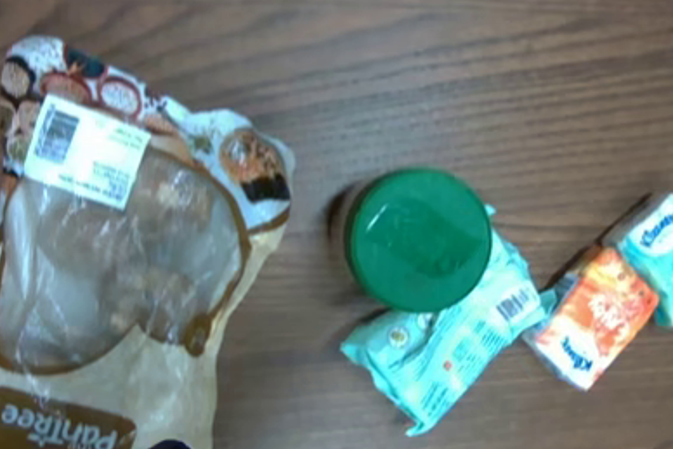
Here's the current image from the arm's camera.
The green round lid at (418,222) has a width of 6.6 cm.
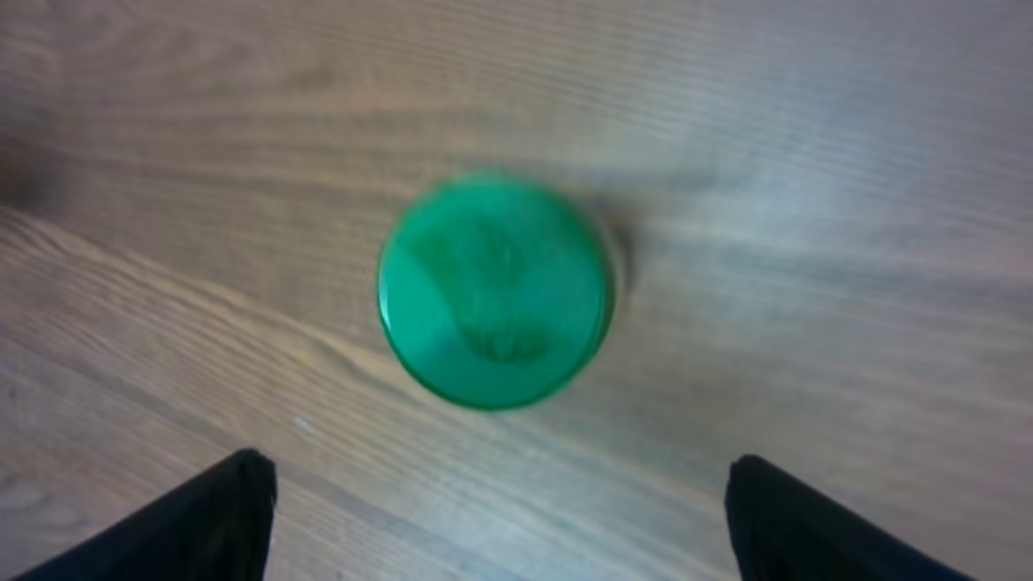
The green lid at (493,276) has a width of 6.4 cm.
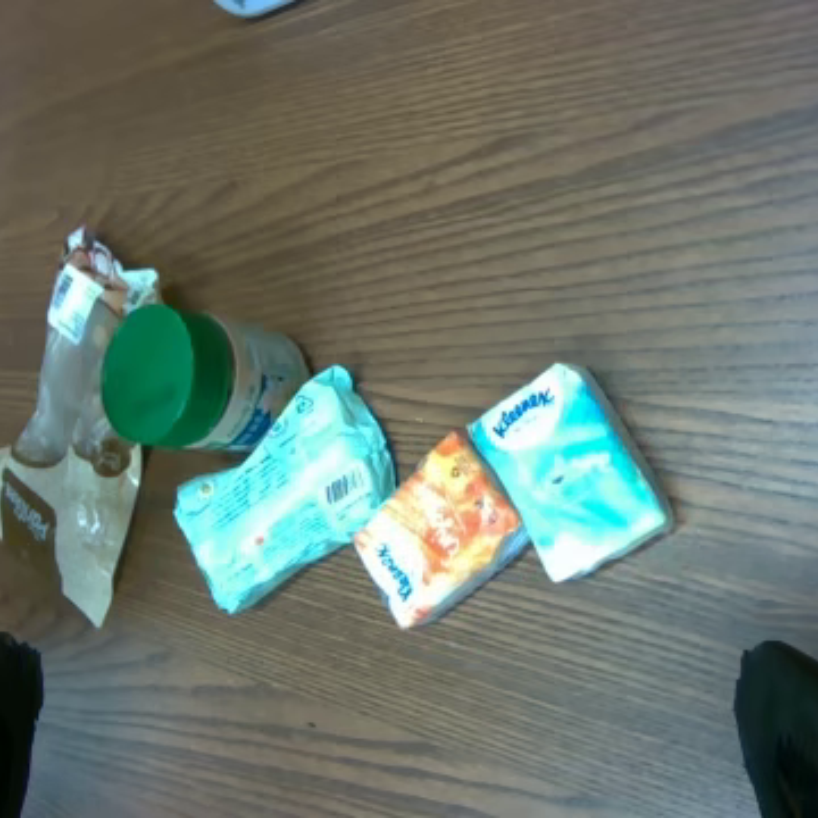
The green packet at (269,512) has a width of 6.1 cm.
